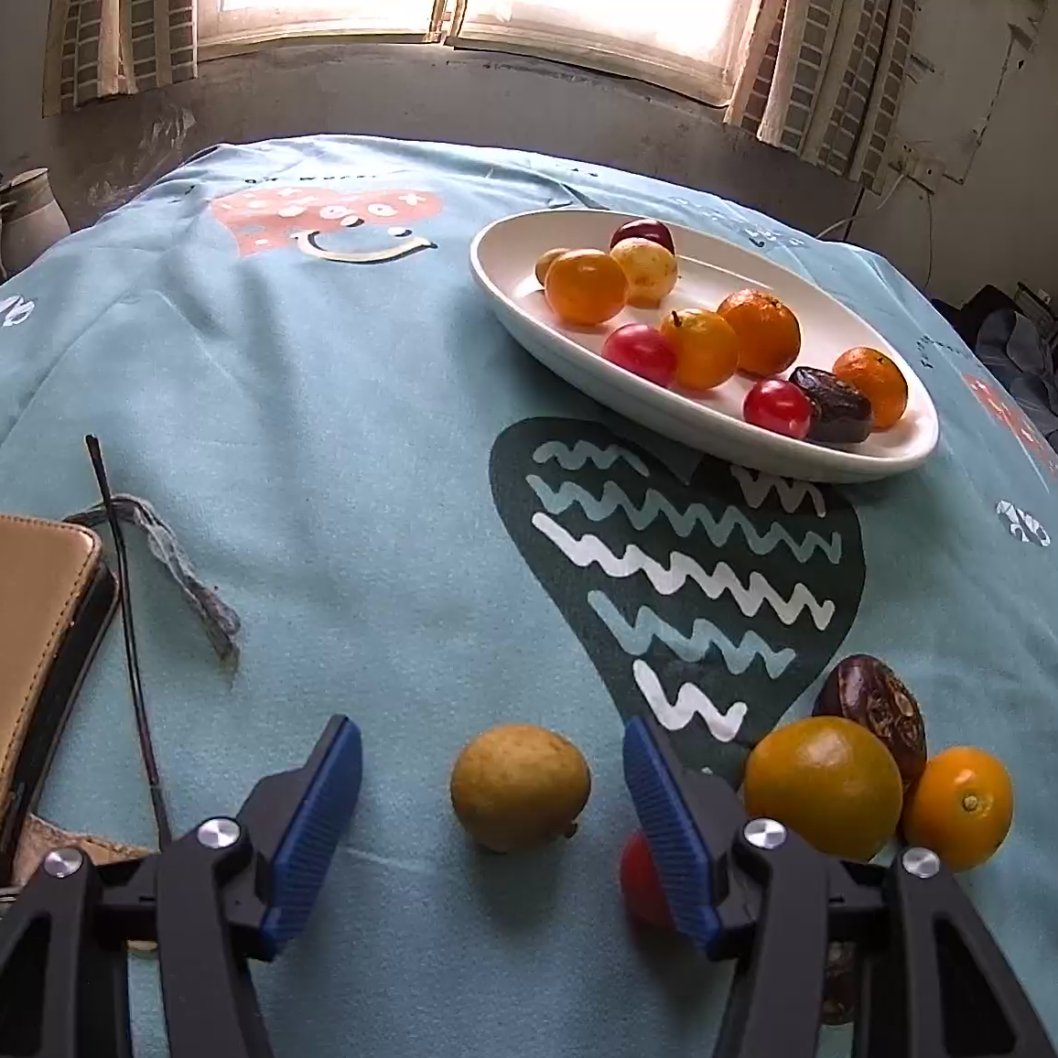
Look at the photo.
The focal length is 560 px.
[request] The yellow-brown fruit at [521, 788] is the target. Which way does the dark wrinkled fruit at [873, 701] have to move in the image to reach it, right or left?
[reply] left
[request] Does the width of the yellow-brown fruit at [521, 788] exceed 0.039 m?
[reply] no
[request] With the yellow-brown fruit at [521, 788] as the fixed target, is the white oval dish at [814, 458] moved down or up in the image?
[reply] down
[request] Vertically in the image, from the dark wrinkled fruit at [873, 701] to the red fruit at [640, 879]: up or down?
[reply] down
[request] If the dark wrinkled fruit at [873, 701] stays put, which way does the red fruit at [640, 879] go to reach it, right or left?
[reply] right
